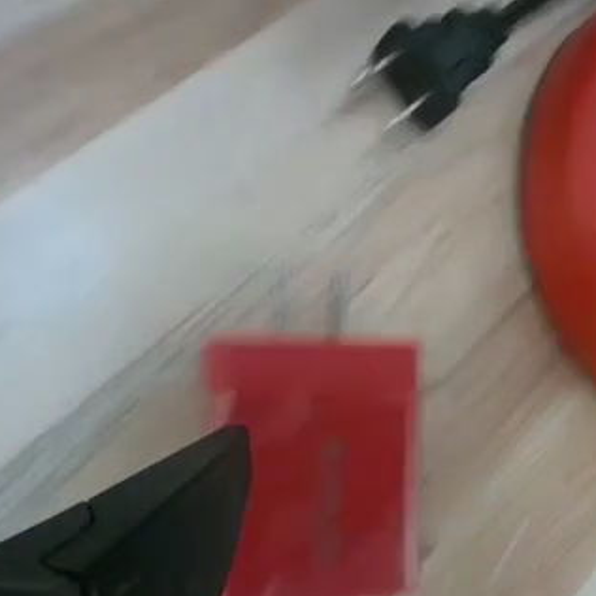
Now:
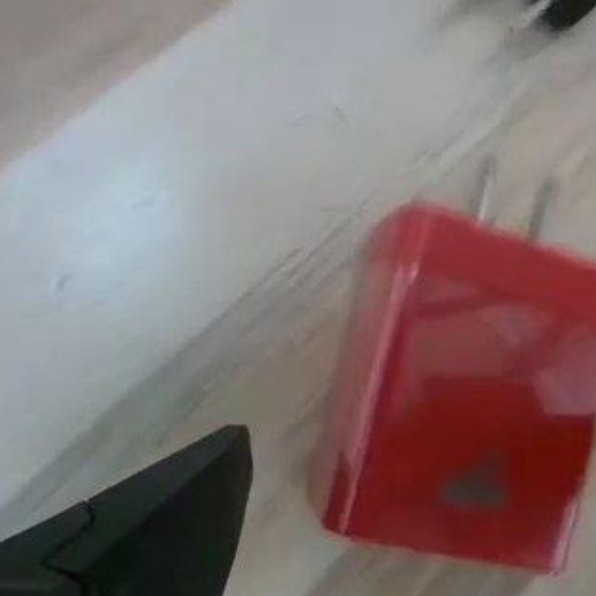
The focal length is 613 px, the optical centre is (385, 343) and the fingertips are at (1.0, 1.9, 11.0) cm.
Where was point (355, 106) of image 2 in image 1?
[256, 188]
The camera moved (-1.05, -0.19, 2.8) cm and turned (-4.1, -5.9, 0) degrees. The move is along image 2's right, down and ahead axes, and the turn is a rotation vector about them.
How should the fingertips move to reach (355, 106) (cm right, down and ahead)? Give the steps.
Same point in image 1: (256, 188)
Lens distortion: small
With the camera's turn undone = (256, 188) rotated by (4.1, 5.9, 0) degrees = (319, 143)
Shift in y = 143 - 106 = 37 px
Pixels from centre = 143 - 343 = -200 px
Depth = (focal length · move down - pixels from centre · move ahead) / shift = (613 · (-0.19) - (-200) · 2.8) / 37 = (-116.47 - (-560)) / 37 = 443.53 / 37 = 12.0 cm
Right of the camera = (x - centre x) · depth / focal length = (355 - 385) · 12.0 / 613 = -0.6 cm
Down from the camera = (y - centre y) · depth / focal length = (106 - 343) · 12.0 / 613 = -4.6 cm
Offset = (right, down, depth) - fingertips = (-0.6, -4.6, 12.0) - (1.0, 1.9, 11.0) = (-1.6, -6.5, 1.0) cm
Between the fingers? no
